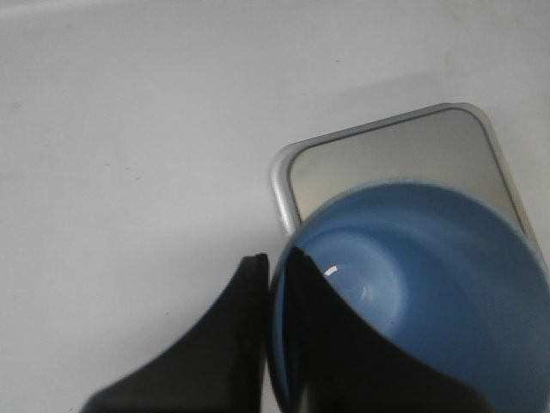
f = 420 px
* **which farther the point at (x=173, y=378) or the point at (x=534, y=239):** point at (x=534, y=239)
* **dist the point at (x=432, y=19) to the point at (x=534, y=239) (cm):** 17.7
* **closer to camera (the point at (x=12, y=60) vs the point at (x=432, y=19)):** point at (x=12, y=60)
